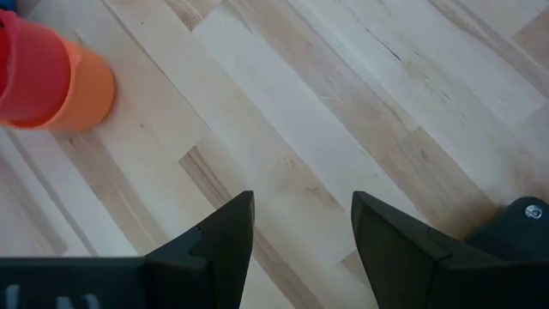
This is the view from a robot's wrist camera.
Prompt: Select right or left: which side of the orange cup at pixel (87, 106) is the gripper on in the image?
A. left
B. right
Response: B

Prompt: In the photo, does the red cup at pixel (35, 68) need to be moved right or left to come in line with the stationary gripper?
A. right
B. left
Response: A

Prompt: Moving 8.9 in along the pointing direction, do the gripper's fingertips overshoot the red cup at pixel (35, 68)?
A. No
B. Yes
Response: B

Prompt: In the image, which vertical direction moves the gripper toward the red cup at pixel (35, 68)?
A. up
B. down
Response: A

